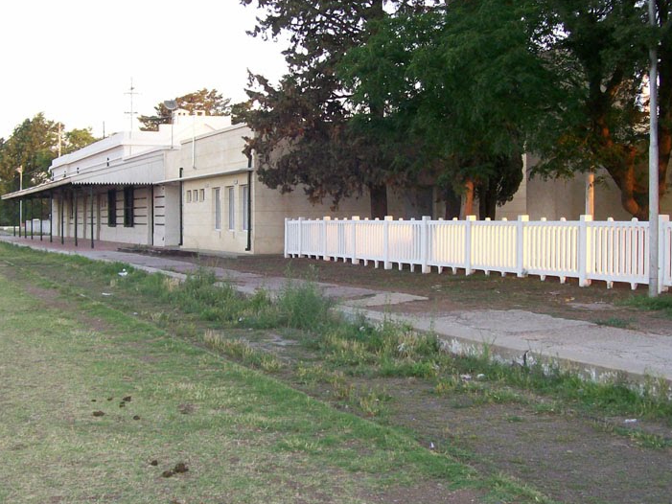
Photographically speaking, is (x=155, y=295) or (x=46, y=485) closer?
(x=46, y=485)

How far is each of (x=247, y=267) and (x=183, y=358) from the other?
14247 millimetres

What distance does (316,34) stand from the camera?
26.3m

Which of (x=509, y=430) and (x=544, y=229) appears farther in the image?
(x=544, y=229)

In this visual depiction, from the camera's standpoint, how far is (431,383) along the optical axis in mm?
8489

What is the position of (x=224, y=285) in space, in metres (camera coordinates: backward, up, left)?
(-16.72, -0.63, 2.12)

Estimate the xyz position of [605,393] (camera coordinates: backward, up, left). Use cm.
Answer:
(-776, -121, -230)

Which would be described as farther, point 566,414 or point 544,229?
point 544,229

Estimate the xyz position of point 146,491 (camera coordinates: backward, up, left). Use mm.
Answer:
(-4959, -1359, 1078)

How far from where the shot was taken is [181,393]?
767 centimetres

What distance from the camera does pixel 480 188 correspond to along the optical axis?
26933 mm

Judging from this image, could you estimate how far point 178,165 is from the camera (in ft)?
119

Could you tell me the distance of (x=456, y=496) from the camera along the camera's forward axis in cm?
503

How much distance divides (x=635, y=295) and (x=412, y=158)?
11.3m

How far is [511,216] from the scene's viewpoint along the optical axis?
31615 millimetres

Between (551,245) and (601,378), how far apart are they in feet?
32.8

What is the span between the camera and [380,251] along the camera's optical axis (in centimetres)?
2346

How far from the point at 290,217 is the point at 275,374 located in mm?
20864

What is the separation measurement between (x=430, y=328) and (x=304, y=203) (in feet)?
64.0

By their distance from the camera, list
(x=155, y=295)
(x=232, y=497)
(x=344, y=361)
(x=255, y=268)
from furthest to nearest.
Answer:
(x=255, y=268)
(x=155, y=295)
(x=344, y=361)
(x=232, y=497)

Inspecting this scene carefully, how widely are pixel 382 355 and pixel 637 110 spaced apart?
1208 cm

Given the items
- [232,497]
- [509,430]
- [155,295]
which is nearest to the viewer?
[232,497]

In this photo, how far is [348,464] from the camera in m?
5.60
